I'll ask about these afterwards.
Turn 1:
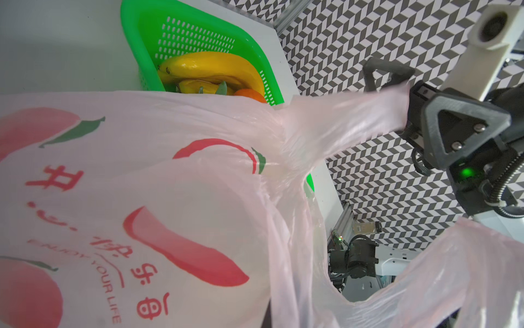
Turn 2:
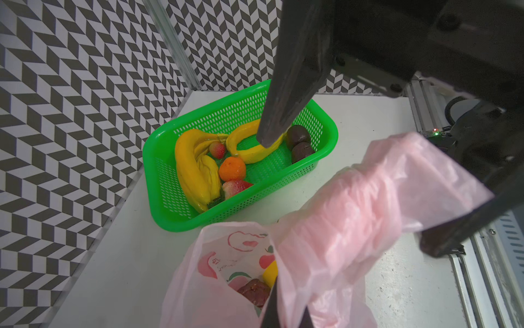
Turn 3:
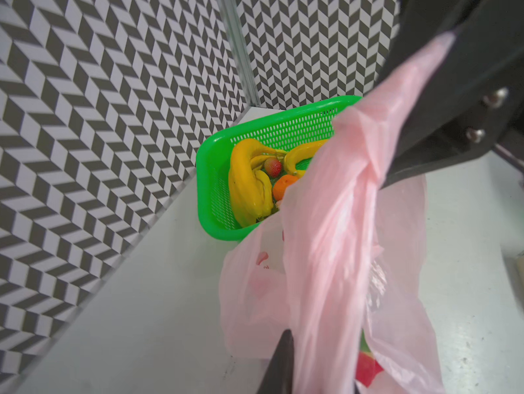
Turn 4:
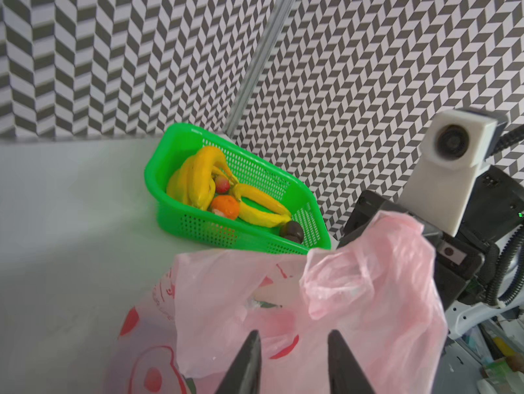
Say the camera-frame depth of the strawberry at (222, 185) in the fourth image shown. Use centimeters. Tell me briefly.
54.0 centimetres.
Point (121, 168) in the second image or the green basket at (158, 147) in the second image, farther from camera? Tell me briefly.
Looks like point (121, 168) in the second image.
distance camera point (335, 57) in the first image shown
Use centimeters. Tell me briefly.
Depth: 65.2 centimetres.
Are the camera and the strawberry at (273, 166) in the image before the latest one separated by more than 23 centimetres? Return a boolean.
True
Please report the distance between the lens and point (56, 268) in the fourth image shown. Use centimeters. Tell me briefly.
30.7 centimetres or so.
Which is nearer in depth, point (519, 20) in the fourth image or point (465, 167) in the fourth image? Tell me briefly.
It's point (465, 167) in the fourth image.
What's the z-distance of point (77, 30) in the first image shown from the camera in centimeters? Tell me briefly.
25.7 centimetres, roughly.
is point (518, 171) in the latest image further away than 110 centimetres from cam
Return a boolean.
False
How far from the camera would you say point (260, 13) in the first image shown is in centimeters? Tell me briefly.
The depth is 60.4 centimetres.
